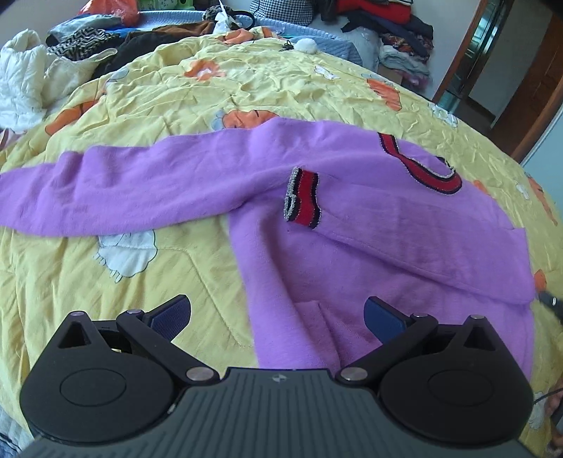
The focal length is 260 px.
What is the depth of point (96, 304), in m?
0.188
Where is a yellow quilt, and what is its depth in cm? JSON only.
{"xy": [175, 267], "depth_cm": 22.4}
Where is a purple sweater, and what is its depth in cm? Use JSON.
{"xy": [352, 229], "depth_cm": 27.5}
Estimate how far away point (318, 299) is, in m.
0.229
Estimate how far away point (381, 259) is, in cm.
26.1
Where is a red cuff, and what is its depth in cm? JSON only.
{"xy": [303, 202], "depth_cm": 27.0}
